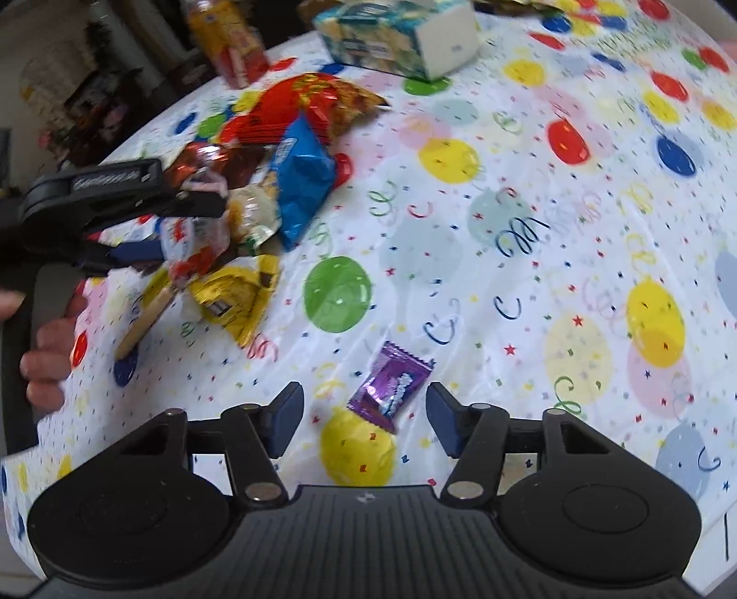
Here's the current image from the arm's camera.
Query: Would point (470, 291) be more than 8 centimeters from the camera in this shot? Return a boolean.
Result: true
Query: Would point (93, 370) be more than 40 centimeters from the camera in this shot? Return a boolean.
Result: false
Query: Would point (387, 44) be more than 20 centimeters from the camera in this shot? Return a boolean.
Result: true
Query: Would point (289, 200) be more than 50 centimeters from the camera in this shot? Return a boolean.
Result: false
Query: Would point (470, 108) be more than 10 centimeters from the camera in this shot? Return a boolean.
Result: true
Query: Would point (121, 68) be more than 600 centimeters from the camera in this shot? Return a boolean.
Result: false
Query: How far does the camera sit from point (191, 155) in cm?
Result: 25.1
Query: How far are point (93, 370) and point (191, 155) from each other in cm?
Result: 22.5
